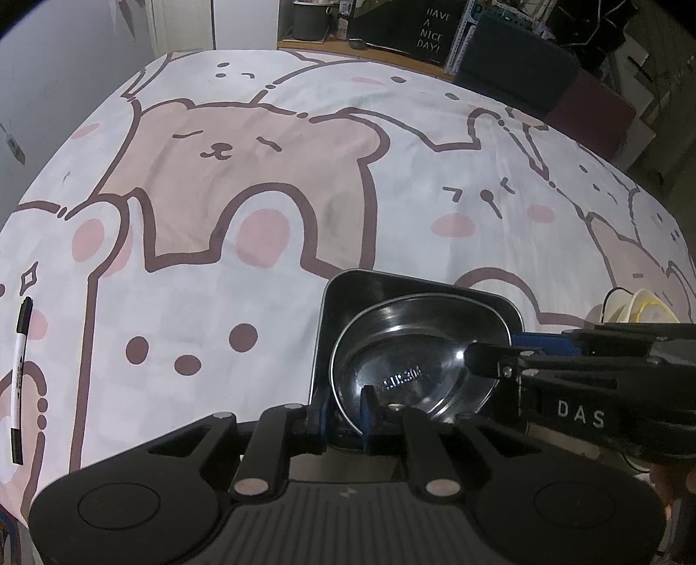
The distance from the camera to the spot at pixel (281,453) is 76 millimeters.
The tabletop at (303,174) is more remote from the camera than the square steel tray at (348,290) by 103 millimeters.
The direct distance between the spot at pixel (581,98) and the square steel tray at (348,290) works out to 2074 millimeters.
The photo places the round steel bowl at (414,347) at a depth of 177 millimeters.
Judging by eye, the spot at pixel (579,288) is 293 millimeters from the camera.
The distance between the camera and the spot at pixel (241,74) comes out to 365 millimeters.
